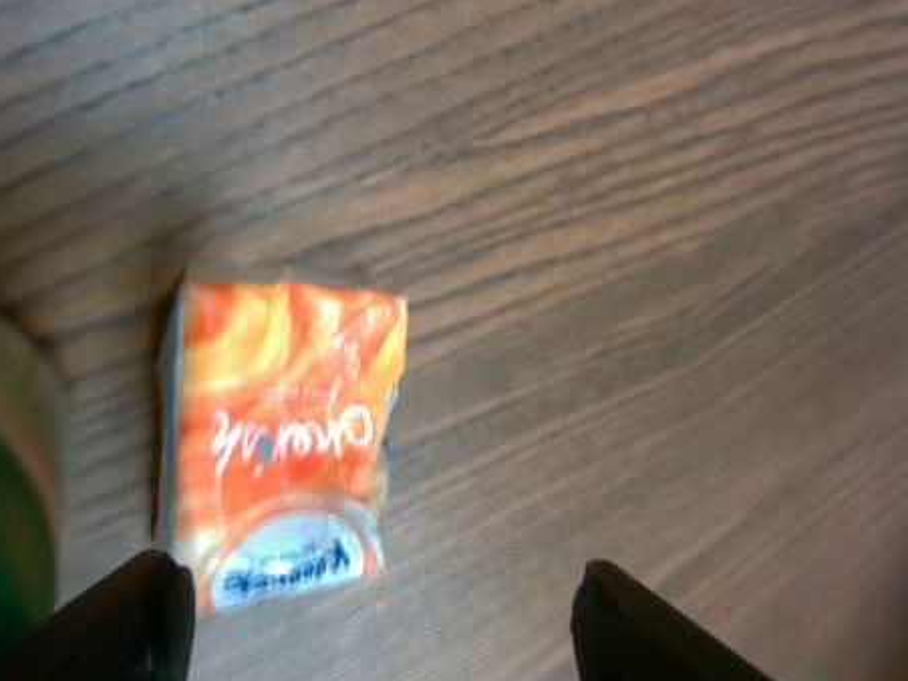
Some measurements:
gripper tip distance to the white label sticker (cm) = 5.4
